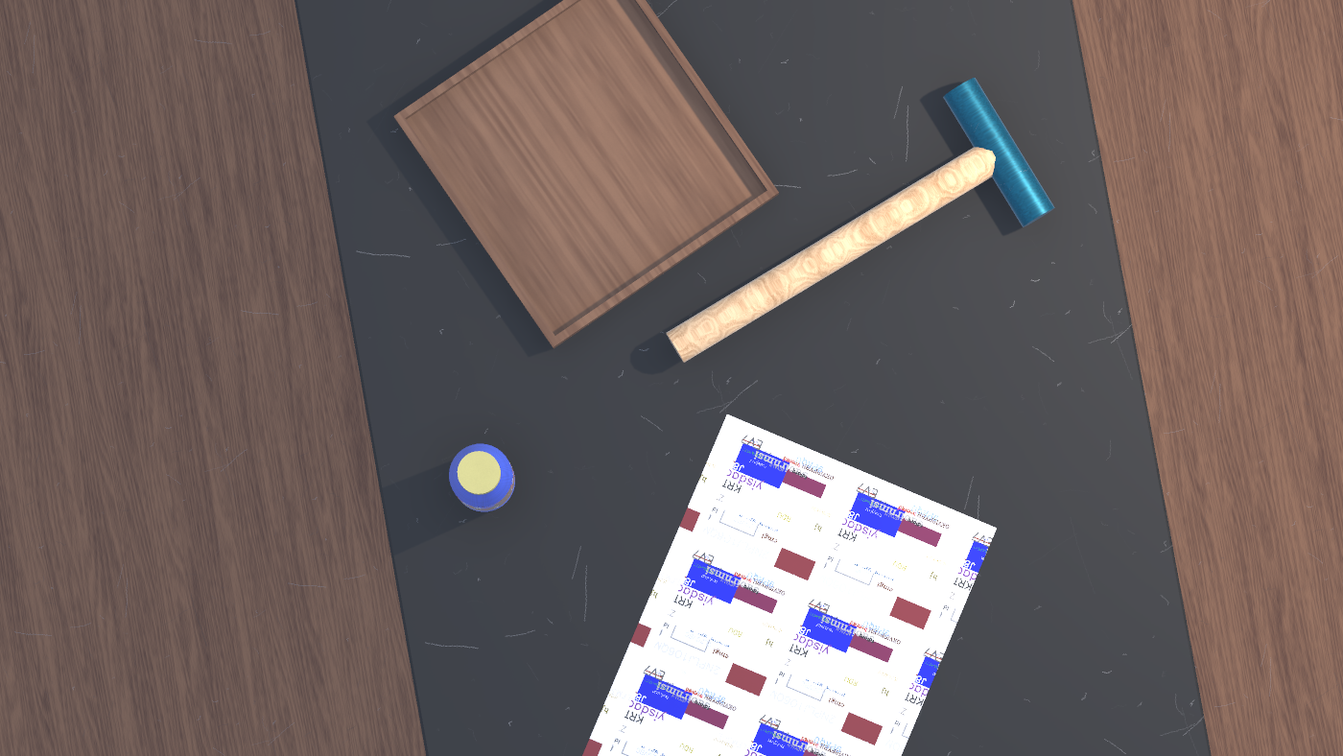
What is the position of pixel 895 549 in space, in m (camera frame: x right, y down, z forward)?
(0.161, 0.123, 4.143)

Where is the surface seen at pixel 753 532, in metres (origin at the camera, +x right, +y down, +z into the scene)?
(0.059, 0.111, 4.144)

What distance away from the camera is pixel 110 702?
188.73 inches

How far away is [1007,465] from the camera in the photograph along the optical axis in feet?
13.607

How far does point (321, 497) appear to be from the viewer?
15.766 feet

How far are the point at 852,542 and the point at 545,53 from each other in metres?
0.416

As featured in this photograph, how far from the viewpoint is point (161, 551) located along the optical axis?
15.757 ft

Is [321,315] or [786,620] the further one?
[321,315]

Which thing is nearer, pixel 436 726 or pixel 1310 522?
pixel 436 726

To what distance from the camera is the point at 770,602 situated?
4.141 m

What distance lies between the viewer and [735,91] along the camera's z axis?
416.8 cm

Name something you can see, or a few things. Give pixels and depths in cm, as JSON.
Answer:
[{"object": "tray", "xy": [585, 158], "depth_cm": 416.1}]

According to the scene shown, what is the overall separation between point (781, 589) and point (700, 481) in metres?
0.097

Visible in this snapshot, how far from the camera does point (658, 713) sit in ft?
13.567

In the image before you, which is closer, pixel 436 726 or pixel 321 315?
pixel 436 726

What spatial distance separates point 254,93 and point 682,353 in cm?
81.5

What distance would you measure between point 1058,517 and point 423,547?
45.6 centimetres

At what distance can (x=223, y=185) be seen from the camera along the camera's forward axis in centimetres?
482.5
